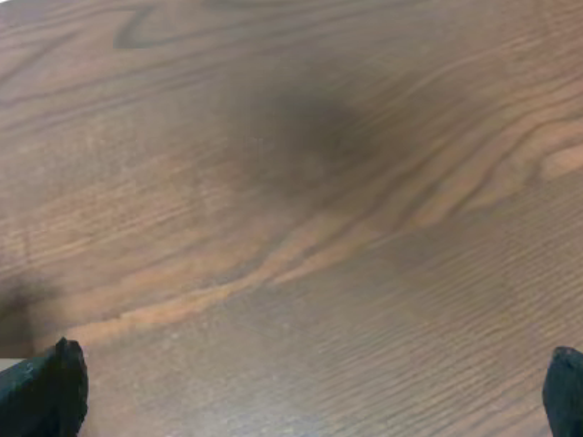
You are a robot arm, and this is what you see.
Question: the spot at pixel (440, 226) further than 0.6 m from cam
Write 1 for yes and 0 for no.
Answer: 0

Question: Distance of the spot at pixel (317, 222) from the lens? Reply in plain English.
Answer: The depth is 0.353 m.

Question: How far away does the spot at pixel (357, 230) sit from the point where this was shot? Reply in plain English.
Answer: 0.348 m.

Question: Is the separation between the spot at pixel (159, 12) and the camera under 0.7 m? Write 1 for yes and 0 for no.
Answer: 1

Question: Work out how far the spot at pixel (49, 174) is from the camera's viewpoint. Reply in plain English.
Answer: Estimated at 0.387 m.

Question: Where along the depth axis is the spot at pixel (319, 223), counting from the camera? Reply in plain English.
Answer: 0.352 m or so.

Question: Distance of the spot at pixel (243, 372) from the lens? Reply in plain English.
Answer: Approximately 0.325 m.

